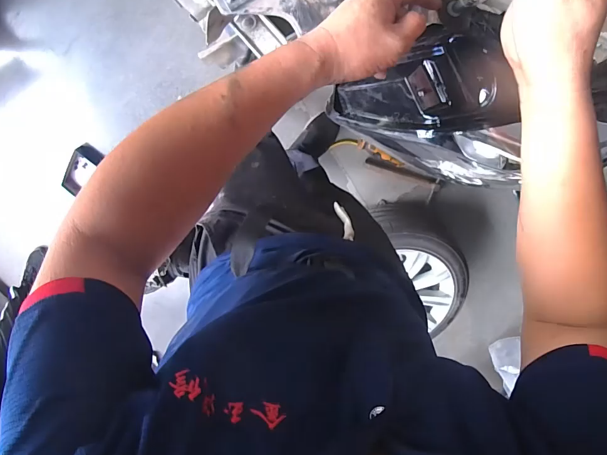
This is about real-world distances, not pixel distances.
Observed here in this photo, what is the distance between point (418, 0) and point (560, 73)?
0.183 meters

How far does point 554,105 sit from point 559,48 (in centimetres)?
4.5

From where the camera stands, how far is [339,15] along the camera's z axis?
0.291 meters

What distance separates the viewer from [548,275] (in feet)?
0.856

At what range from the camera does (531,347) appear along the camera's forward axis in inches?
11.38

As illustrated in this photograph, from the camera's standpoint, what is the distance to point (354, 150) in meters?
1.346

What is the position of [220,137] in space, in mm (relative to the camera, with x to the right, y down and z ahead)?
(-64, -65, 278)

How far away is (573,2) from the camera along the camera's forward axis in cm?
14.9

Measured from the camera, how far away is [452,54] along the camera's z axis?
35.7 cm

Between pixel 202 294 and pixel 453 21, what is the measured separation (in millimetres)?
452

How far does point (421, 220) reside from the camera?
4.852 feet

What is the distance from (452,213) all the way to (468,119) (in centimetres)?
122.0

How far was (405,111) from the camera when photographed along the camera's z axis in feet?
1.384

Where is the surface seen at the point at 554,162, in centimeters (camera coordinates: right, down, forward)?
(17.7, -4.7, 22.8)

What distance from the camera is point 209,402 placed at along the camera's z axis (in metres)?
0.189

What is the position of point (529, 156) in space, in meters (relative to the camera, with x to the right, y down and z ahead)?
(0.168, -0.054, 0.248)

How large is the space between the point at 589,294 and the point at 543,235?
70mm

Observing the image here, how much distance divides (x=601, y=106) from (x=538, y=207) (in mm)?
248
